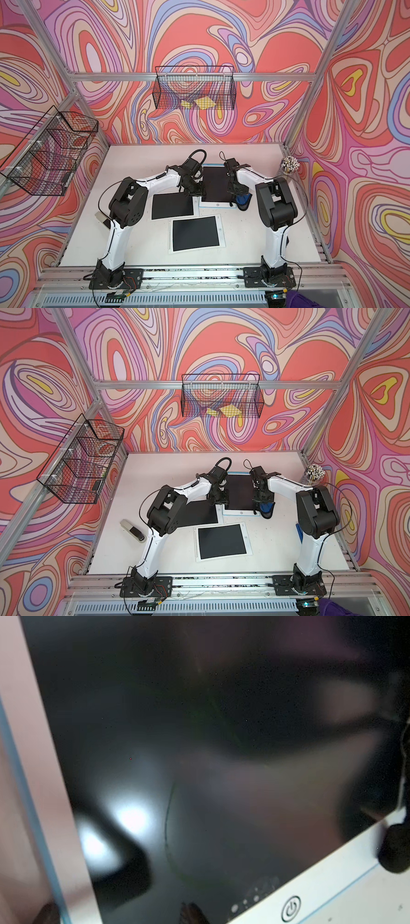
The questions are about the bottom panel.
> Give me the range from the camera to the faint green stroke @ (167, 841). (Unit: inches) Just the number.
4
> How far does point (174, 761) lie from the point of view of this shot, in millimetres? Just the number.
98
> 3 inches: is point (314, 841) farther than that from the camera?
yep
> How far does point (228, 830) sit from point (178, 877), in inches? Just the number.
1
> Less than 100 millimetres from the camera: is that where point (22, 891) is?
yep
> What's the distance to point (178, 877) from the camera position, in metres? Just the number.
0.11
